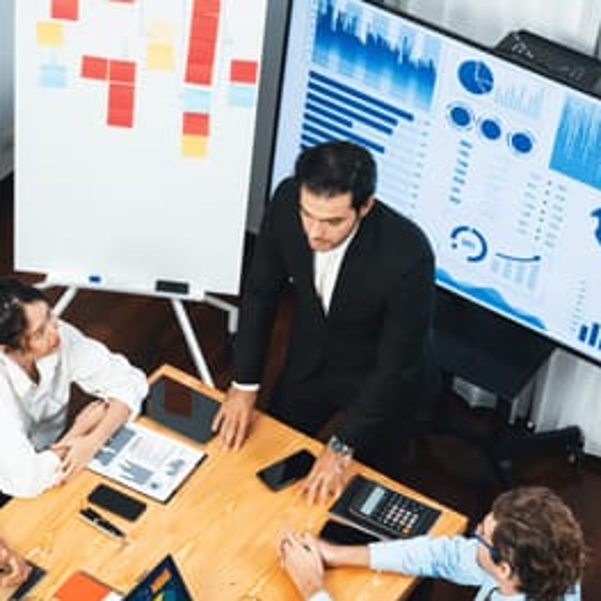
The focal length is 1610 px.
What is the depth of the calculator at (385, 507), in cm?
435.2
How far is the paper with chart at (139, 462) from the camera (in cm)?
446.9
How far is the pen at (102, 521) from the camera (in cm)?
427.0
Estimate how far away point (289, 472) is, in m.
4.45
